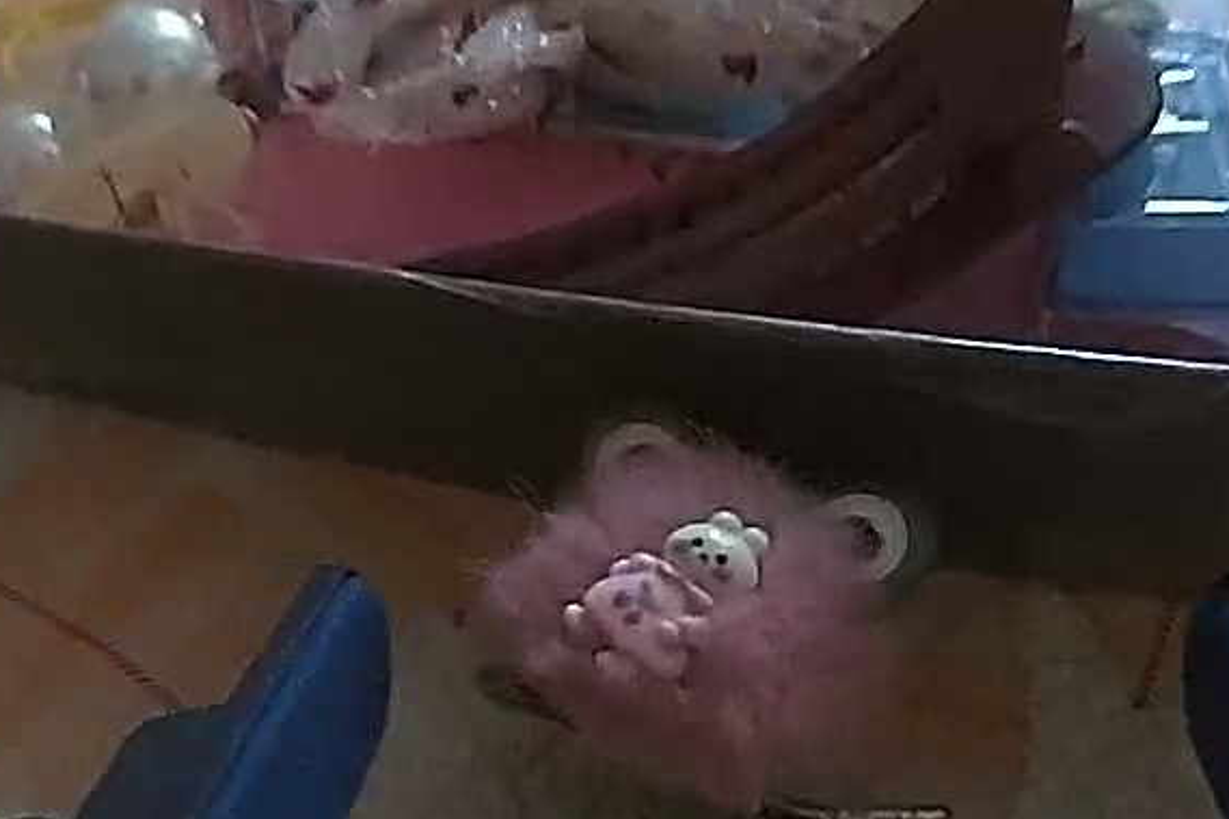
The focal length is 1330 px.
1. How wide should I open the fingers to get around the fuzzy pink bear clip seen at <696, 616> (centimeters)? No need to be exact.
3 cm
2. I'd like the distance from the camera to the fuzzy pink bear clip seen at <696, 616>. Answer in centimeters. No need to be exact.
11 cm
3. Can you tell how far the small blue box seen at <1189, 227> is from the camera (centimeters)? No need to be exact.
15 cm
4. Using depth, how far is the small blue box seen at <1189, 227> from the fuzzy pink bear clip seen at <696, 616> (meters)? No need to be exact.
0.08 m
